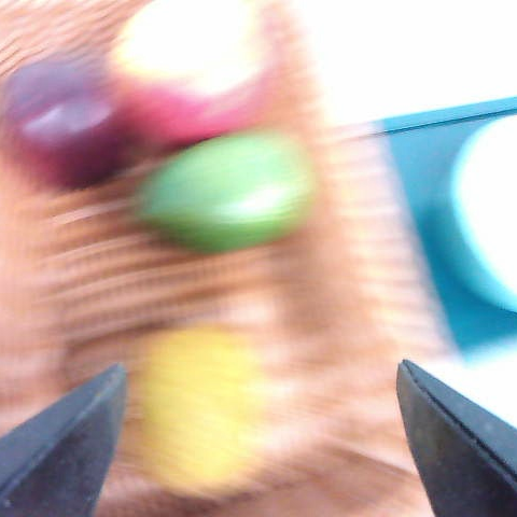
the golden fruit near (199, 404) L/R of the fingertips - left
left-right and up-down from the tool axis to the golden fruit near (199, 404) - 3 centimetres left; 6 centimetres down
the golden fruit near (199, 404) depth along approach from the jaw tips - 7 centimetres
